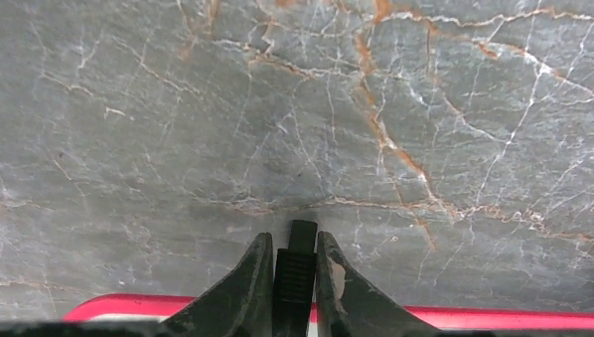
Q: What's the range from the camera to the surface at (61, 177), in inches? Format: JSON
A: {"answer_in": 5.6}
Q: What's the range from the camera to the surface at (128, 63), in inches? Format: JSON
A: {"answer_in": 4.4}
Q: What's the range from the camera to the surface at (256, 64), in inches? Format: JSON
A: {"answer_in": 4.3}
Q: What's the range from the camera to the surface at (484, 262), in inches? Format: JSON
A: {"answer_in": 6.5}
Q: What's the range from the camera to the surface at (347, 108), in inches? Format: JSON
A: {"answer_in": 4.7}
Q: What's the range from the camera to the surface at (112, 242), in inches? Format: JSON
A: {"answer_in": 6.6}
